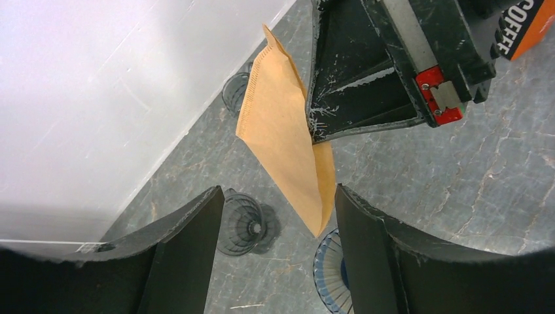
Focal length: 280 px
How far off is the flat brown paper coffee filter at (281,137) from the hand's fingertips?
approx 4.7 cm

